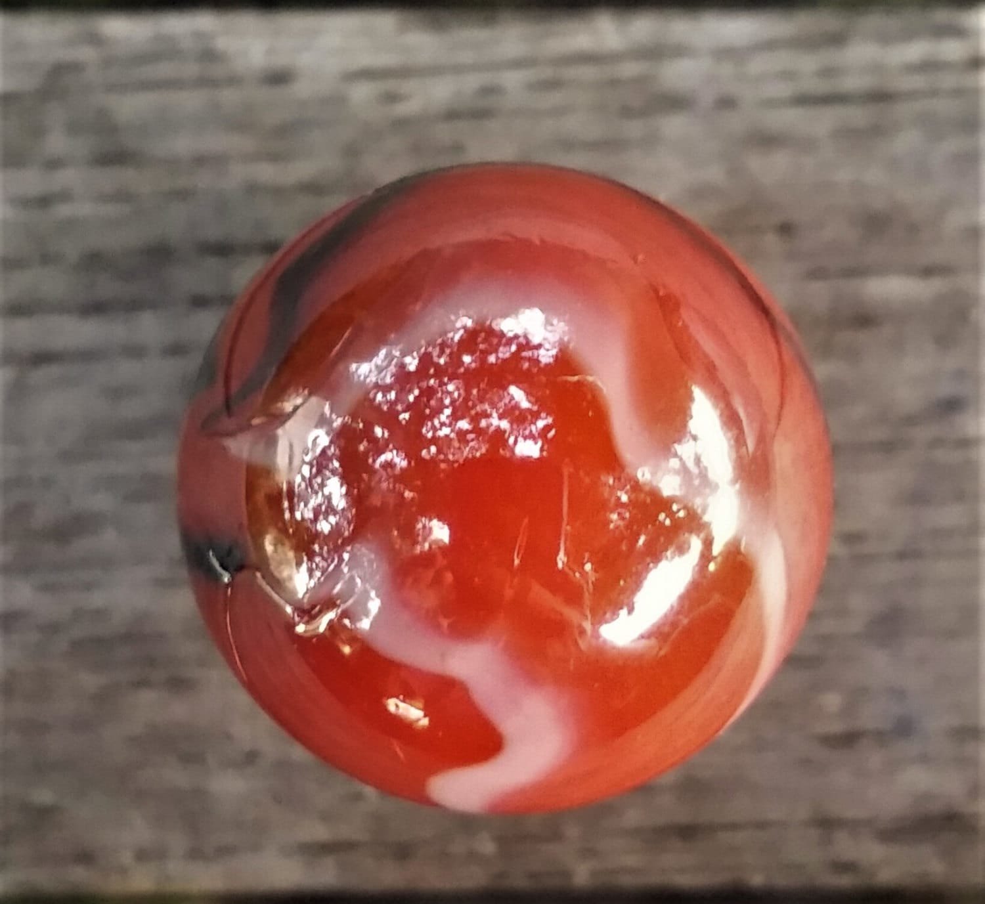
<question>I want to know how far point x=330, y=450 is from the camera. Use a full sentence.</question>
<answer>Relative to the camera, point x=330, y=450 sits at a depth of 4.7 centimetres.</answer>
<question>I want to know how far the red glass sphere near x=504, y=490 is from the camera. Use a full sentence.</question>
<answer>Relative to the camera, the red glass sphere near x=504, y=490 sits at a depth of 4.6 centimetres.</answer>
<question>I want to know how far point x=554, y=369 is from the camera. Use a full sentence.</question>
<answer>Relative to the camera, point x=554, y=369 sits at a depth of 4.7 centimetres.</answer>
